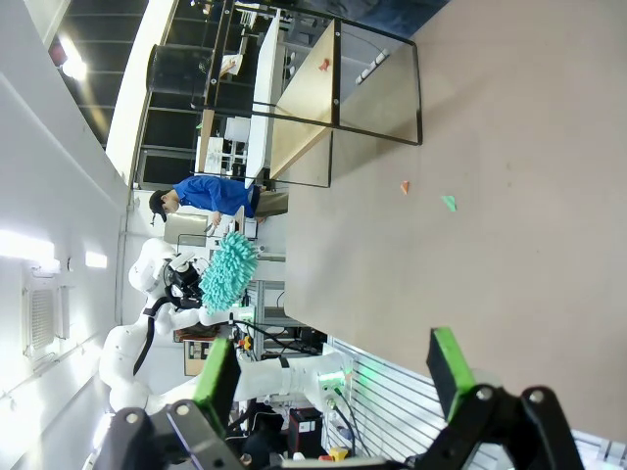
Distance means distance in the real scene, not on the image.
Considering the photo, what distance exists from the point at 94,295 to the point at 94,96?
3.304m

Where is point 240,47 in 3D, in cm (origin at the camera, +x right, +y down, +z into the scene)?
(-110.0, -290.3, 459.4)

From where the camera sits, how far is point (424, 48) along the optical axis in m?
0.523

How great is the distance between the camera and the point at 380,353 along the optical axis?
2.033ft

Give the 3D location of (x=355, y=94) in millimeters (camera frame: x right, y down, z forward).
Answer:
(97, -356, 790)

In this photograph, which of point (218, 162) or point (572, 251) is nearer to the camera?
point (572, 251)

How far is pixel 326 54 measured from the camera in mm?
521

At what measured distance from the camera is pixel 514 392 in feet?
1.076

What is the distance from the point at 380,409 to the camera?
84.3 centimetres

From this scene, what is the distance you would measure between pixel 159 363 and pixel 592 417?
527.9 cm

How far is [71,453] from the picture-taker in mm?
2547

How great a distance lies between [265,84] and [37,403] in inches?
117.40

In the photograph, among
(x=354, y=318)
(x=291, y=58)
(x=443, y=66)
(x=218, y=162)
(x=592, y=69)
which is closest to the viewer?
(x=592, y=69)

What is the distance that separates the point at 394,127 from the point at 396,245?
21.9cm

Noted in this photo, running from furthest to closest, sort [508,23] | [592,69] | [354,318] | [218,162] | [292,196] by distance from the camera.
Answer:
[218,162]
[292,196]
[354,318]
[508,23]
[592,69]

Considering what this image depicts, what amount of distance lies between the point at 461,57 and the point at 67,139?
3.424 m

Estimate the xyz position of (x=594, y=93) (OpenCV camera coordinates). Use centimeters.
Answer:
(27.6, -14.7, 24.5)

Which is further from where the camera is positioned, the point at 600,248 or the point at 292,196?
the point at 292,196

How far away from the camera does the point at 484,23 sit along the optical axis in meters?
0.383

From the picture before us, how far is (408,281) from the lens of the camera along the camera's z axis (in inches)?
21.97

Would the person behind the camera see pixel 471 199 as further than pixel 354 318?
No

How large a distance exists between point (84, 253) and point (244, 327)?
96.07 inches

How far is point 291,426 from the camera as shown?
2.204 meters
